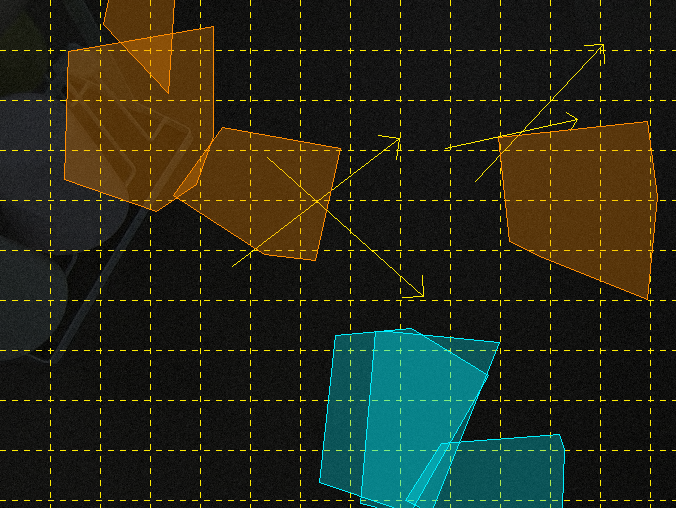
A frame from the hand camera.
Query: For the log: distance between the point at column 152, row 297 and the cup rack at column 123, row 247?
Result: 5.0 centimetres.
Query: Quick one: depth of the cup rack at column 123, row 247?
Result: 41.6 centimetres.
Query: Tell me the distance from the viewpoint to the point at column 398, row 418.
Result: 40.8 centimetres.
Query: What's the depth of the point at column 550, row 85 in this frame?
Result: 51.8 centimetres.
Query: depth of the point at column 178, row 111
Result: 45.7 centimetres.
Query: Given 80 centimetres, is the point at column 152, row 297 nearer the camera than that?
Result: Yes.
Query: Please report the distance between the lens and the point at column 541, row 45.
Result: 53.1 centimetres.
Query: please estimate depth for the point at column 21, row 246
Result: 30.1 centimetres.
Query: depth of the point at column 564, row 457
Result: 41.7 centimetres.
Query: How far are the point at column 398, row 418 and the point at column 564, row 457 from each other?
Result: 14.8 centimetres.
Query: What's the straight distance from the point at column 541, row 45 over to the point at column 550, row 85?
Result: 5.1 centimetres.
